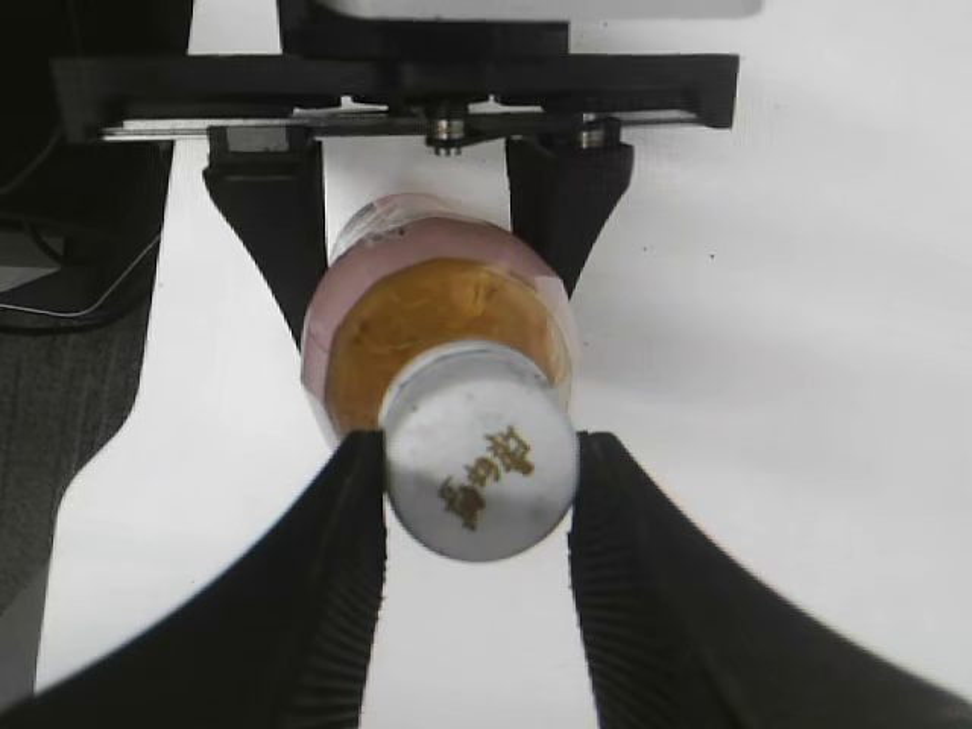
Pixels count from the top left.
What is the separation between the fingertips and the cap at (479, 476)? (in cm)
About 2 centimetres.
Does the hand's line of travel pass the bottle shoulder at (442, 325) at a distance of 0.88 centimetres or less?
No.
